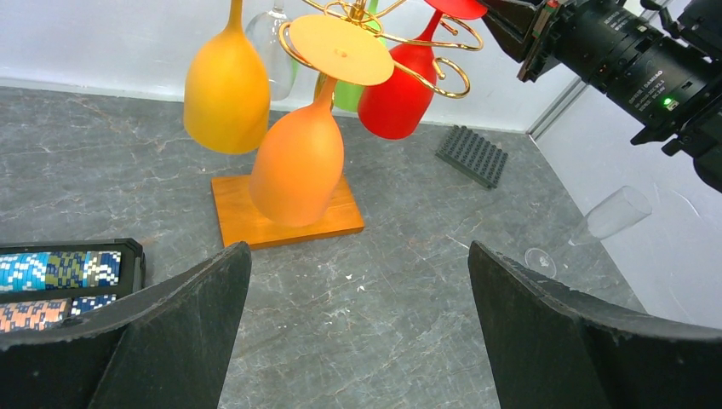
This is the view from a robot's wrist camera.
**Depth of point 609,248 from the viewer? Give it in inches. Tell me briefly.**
The depth of point 609,248 is 31.7in.

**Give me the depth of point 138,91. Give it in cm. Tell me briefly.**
The camera is separated from point 138,91 by 61.5cm.

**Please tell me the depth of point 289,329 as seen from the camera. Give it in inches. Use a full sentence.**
Seen from the camera, point 289,329 lies at a depth of 18.5in.

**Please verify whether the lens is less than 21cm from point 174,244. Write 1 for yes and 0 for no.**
0

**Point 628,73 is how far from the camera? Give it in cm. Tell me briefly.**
The camera sees point 628,73 at a depth of 28.5cm.

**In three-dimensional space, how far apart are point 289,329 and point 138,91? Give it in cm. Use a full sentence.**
The vector from point 289,329 to point 138,91 has a length of 47.5cm.

